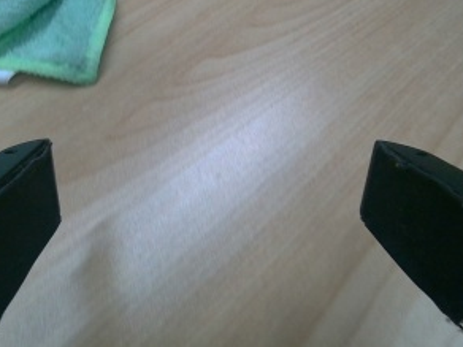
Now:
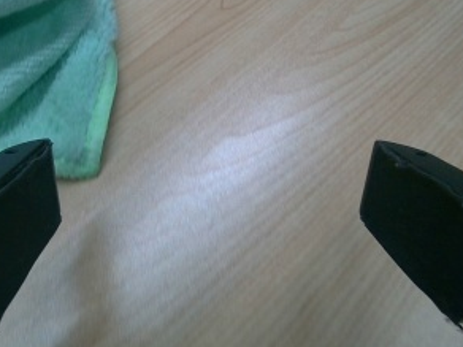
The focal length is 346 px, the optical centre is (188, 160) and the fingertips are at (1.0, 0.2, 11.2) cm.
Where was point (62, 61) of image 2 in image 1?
out of view
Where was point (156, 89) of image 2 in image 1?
[148, 19]
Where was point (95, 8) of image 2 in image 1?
out of view
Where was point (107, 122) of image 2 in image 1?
[104, 39]
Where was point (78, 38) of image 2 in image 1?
out of view
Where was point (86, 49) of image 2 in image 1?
out of view
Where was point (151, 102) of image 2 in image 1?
[144, 28]
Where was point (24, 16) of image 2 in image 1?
out of view
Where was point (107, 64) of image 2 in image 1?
out of view
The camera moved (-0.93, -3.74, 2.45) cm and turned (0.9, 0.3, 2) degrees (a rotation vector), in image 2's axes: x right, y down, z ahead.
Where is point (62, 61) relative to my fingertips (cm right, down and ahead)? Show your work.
Same point in image 1: out of view, so can't triangulate
Estimated depth ≈ 14.3 cm
Right of the camera = (x − centre x) × depth / focal length = (62 − 188) × 14.3 / 346 = -5.2 cm
Down from the camera = (y − centre y) × depth / focal length = (61 − 160) × 14.3 / 346 = -4.1 cm
Offset = (right, down, depth) − fingertips = (-5.2, -4.1, 14.3) − (1.0, 0.2, 11.2) = (-6.2, -4.3, 3.1) cm
Between the fingers? no
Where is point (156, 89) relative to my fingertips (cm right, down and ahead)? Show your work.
Same point in image 1: (148, 19)
Lens distortion: small
Without the rotation = (148, 19) rotated by (-0.9, -0.3, -2) degrees = (142, 27)
Disparity in y = 27 − 89 = -62 px
Pixels from centre = 27 − 160 = -133 px
Depth = (focal length × move down − pixels from centre × move ahead) / disparity = (346 × (-3.74) − (-133) × 2.45) / (-62) = (-1294.04 − (-325.85)) / (-62) = -968.19 / (-62) = 15.6 cm
Right of the camera = (x − centre x) × depth / focal length = (156 − 188) × 15.6 / 346 = -1.4 cm
Down from the camera = (y − centre y) × depth / focal length = (89 − 160) × 15.6 / 346 = -3.2 cm
Offset = (right, down, depth) − fingertips = (-1.4, -3.2, 15.6) − (1.0, 0.2, 11.2) = (-2.4, -3.4, 4.4) cm
Between the fingers? no
